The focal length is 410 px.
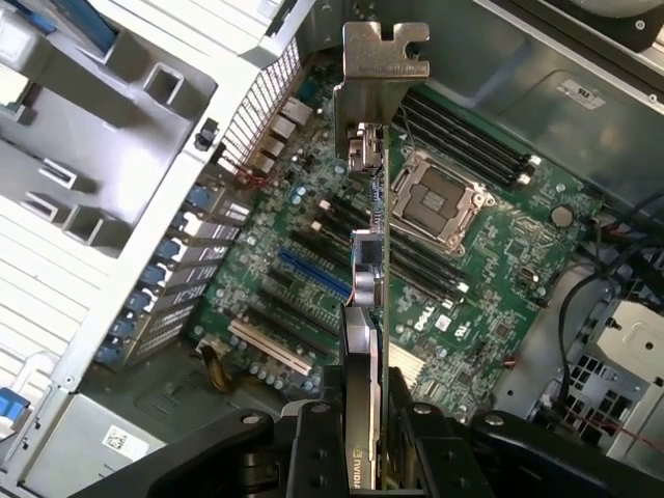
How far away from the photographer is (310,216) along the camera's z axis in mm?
387

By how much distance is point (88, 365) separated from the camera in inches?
9.59

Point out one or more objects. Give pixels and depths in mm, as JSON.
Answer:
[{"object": "silver bracket", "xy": [384, 57], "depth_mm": 126}, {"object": "gpu", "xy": [370, 292], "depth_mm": 158}]

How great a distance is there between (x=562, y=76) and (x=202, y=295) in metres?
0.341

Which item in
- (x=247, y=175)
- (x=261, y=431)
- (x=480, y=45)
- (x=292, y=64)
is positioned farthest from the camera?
(x=247, y=175)

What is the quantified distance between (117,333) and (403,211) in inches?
10.02

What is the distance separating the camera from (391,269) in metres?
0.387

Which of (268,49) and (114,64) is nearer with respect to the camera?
(268,49)

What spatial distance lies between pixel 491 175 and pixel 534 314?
0.139m

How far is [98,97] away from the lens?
1.171 ft

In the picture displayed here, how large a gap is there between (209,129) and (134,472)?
7.80 inches

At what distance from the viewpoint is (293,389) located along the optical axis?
38.6 cm

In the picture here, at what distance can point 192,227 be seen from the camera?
0.922 feet

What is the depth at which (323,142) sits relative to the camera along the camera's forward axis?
38.7 centimetres

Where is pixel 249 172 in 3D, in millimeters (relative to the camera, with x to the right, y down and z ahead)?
(-74, -72, 364)

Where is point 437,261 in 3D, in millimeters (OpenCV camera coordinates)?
(98, 8, 385)

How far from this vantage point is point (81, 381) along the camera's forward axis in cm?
24.9

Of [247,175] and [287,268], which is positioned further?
[287,268]
